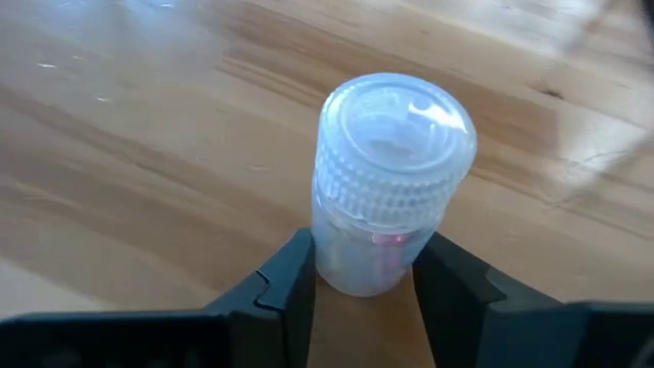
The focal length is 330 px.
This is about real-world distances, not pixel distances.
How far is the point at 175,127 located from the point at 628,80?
27.0cm

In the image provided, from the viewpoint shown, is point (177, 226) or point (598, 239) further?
point (598, 239)

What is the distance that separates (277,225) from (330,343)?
44 mm

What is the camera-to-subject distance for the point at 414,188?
67 mm

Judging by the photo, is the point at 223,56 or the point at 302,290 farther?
the point at 223,56

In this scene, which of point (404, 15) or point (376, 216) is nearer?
point (376, 216)

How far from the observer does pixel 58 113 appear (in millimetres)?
133

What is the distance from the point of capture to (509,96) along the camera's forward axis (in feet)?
0.600

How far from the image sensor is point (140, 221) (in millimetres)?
114

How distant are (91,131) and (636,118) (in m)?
0.277

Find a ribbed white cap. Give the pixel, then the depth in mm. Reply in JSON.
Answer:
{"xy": [393, 153], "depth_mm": 68}

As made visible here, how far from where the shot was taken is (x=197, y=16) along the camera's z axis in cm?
18.3

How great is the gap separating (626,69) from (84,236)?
31.2 cm

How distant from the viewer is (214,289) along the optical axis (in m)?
0.105

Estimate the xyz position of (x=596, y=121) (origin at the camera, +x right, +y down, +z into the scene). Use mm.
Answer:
(146, -35, 183)

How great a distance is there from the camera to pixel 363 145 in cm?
6.8

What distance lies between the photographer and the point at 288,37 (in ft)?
0.604

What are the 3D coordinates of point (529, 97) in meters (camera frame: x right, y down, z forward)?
(0.111, -0.049, 0.186)
